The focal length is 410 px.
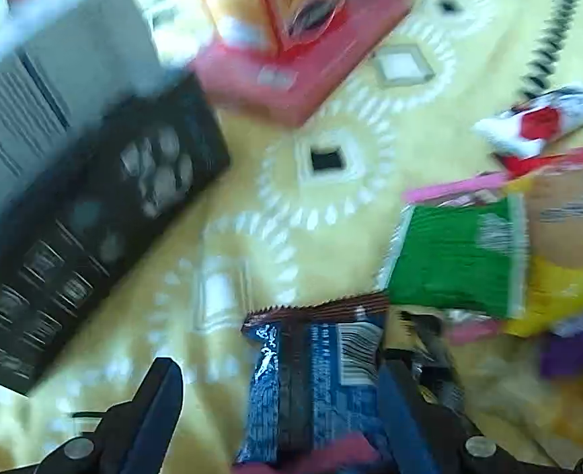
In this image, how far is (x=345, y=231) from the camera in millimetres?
204

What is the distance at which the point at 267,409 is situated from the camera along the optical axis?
13.4 centimetres

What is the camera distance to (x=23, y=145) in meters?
0.152

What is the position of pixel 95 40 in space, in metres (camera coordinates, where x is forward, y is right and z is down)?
(0.154, -0.086, -0.089)

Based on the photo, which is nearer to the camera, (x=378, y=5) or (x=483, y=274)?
(x=483, y=274)

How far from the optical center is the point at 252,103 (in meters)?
0.257

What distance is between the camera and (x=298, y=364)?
0.479 ft

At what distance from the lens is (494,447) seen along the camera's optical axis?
0.074 m

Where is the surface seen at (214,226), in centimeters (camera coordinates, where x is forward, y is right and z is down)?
(22.0, -4.2, -0.6)

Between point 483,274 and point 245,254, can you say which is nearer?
point 483,274

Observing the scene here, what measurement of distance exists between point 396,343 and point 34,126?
18.6 centimetres

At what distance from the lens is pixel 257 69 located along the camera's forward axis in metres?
0.270

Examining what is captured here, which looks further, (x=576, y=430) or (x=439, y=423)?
(x=576, y=430)

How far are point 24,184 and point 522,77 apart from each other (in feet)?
1.012

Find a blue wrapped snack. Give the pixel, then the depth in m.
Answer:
(308, 393), 0.136 m

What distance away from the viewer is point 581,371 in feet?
0.381

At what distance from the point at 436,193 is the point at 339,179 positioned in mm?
53

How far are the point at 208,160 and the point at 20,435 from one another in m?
0.188

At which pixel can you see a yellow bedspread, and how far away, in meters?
(268, 191), 0.226 meters
